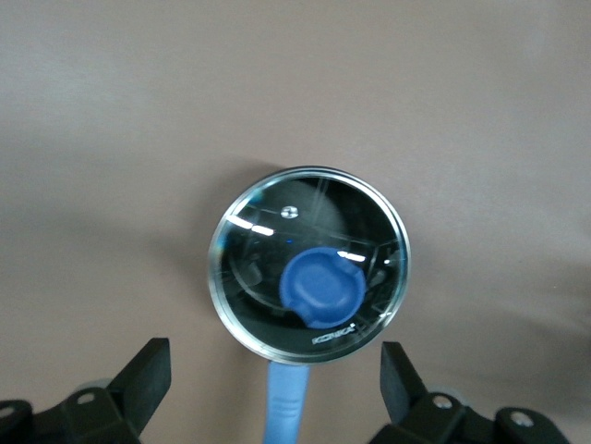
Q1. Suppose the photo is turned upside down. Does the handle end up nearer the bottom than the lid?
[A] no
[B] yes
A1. A

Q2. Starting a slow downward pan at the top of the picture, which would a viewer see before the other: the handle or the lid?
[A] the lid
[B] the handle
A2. A

